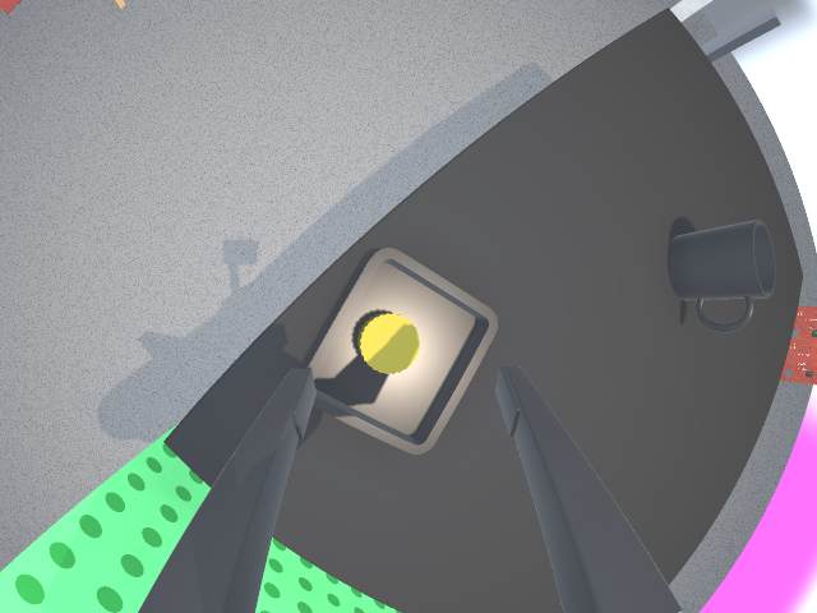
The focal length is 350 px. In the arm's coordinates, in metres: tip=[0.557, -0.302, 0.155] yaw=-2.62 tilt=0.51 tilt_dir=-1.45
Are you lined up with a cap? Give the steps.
Cap: pixel (388, 342)
Where the gripper would land: (376, 354)
Gap right in the picture ≈ 0.008 m
Gap up in the picture ≈ 0.007 m
Picture right, in the arm's axes = (cos(yaw), sin(yaw)) = (cos(-2.62), sin(-2.62)) = (-0.867, -0.498)
Picture up, in the arm's axes = (-sin(yaw), cos(yaw)) = (0.498, -0.867)
Move = gap right × picture right + gap up × picture up = 0.008 × (-0.867, -0.498) + 0.007 × (0.498, -0.867) = (-0.003, -0.010) m
Goal = tip + move = (0.557, -0.302) + (-0.003, -0.010) = (0.554, -0.312) m
Length of the move = √((-0.003)² + (-0.010)²) = 0.010 m
Lined up (within 0.02 m)? 0.010 < 0.02, so yes
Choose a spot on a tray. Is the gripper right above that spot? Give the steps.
Tray: pixel (437, 369)
Where the gripper would land: (376, 354)
Gap right in the picture ≈ 0.047 m
Gap up in the picture ≈ -0.016 m
Picture right, in the arm's axes = (cos(yaw), sin(yaw)) = (cos(-2.62), sin(-2.62)) = (-0.867, -0.498)
Picture up, in the arm's axes = (-sin(yaw), cos(yaw)) = (0.498, -0.867)
Move = gap right × picture right + gap up × picture up = 0.047 × (-0.867, -0.498) + (-0.016) × (0.498, -0.867) = (-0.049, -0.010) m
Goal = tip + move = (0.557, -0.302) + (-0.049, -0.010) = (0.508, -0.312) m
Length of the move = √((-0.049)² + (-0.010)²) = 0.050 m
Lined up (within 0.02 m)? 0.050 ≥ 0.02, so no
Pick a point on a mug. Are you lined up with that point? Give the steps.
Mug: pixel (723, 268)
Where the gripper would land: (376, 354)
Gap right in the picture ≈ 0.329 m
Gap up in the picture ≈ 0.066 m
Picture right, in the arm's axes = (cos(yaw), sin(yaw)) = (cos(-2.62), sin(-2.62)) = (-0.867, -0.498)
Picture up, in the arm's axes = (-sin(yaw), cos(yaw)) = (0.498, -0.867)
Move = gap right × picture right + gap up × picture up = 0.329 × (-0.867, -0.498) + 0.066 × (0.498, -0.867) = (-0.252, -0.221) m
Goal = tip + move = (0.557, -0.302) + (-0.252, -0.221) = (0.305, -0.523) m
Length of the move = √((-0.252)² + (-0.221)²) = 0.335 m
Lined up (within 0.02 m)? 0.335 ≥ 0.02, so no
